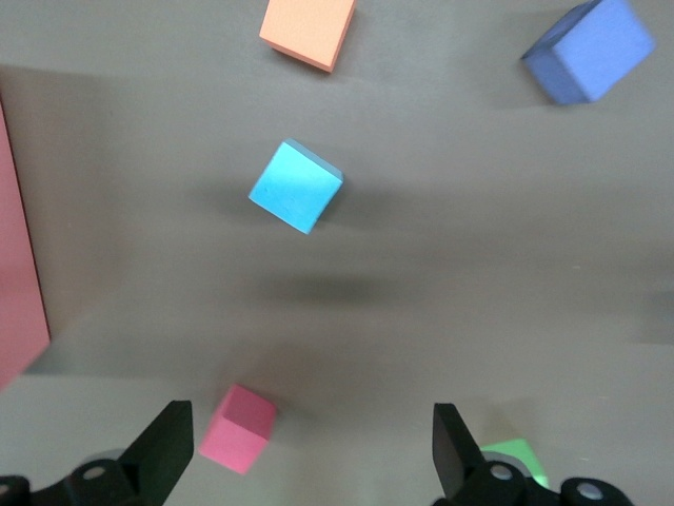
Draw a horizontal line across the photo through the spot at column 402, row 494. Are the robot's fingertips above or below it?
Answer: In the photo, the robot's fingertips are above the spot at column 402, row 494.
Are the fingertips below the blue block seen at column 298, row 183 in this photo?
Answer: Yes.
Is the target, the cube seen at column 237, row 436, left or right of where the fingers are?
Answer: Easy: left.
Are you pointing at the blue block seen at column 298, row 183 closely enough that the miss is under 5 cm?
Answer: no
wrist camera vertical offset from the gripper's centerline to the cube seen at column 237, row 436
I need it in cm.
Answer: 15.9 cm down.
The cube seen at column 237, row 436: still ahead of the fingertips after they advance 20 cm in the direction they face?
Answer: yes
